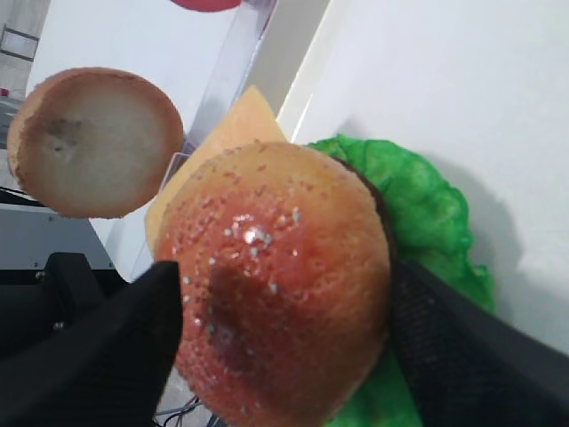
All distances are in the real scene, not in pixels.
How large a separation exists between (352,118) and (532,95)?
76mm

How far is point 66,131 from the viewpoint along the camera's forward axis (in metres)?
0.24

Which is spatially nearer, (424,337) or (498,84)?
(424,337)

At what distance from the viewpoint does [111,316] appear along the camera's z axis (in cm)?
8.7

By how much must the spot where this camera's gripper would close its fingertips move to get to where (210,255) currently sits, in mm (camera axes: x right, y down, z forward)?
(-21, -9, 1)

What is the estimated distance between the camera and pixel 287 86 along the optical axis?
235 millimetres

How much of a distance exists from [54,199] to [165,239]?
149 mm

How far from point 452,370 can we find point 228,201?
0.233ft

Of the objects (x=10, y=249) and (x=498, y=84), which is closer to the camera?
(x=498, y=84)

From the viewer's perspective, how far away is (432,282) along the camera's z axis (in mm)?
102

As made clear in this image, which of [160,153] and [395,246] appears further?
[160,153]

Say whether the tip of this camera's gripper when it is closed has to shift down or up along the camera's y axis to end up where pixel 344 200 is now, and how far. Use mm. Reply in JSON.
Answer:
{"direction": "up", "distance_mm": 25}

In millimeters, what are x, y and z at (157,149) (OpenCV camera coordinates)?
(-82, -32, 276)

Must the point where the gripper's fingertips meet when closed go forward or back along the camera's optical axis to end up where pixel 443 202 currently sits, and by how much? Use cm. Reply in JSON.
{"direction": "forward", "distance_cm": 2.3}

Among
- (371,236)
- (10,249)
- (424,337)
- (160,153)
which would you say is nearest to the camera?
(424,337)

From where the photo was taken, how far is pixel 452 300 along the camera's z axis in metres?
0.09

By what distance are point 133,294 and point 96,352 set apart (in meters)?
0.02

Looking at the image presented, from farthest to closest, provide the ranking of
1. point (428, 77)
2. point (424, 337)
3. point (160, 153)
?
point (160, 153), point (428, 77), point (424, 337)

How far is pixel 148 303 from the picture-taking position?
0.10 meters

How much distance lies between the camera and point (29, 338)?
35.9cm

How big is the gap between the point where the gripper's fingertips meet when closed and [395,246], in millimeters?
48

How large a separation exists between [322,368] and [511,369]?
5.8 centimetres

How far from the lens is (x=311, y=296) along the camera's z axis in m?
0.11

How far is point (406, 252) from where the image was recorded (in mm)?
153

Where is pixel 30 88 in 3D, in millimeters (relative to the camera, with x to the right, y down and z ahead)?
(-334, -145, 571)

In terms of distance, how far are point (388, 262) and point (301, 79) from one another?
135mm

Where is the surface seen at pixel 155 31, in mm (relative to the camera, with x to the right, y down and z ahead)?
(-107, -136, 355)
